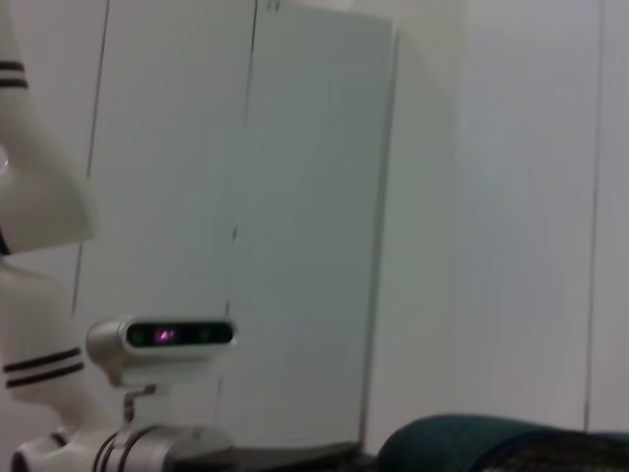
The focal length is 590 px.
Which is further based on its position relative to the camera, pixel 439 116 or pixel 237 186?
pixel 237 186

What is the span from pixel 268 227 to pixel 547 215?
2.513ft

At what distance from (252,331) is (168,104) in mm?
579

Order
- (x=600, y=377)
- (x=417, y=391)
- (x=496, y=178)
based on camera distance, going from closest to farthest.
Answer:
(x=600, y=377)
(x=496, y=178)
(x=417, y=391)

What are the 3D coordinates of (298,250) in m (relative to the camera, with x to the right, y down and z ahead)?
(-0.055, 0.028, 1.443)

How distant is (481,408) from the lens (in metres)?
0.929

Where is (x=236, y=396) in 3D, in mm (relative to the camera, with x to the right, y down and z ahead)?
(-201, 377, 1420)

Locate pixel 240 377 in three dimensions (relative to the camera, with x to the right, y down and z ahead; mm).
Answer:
(-192, 330, 1421)

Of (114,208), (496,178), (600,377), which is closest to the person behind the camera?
(600,377)

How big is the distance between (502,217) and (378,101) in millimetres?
662

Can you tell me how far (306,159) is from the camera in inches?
57.29

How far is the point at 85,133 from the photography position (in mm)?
1406

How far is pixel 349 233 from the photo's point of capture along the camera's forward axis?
1.457m

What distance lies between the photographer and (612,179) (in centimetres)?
69.6

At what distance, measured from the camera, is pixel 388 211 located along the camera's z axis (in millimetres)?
1420

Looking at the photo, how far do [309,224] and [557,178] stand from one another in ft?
2.432

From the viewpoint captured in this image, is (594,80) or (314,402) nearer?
(594,80)

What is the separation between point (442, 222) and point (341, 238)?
1.220 ft

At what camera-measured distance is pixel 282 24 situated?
1.472 meters

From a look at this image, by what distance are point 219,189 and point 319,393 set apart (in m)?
0.550

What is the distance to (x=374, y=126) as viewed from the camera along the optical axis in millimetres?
1476

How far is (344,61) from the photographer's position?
1480 mm
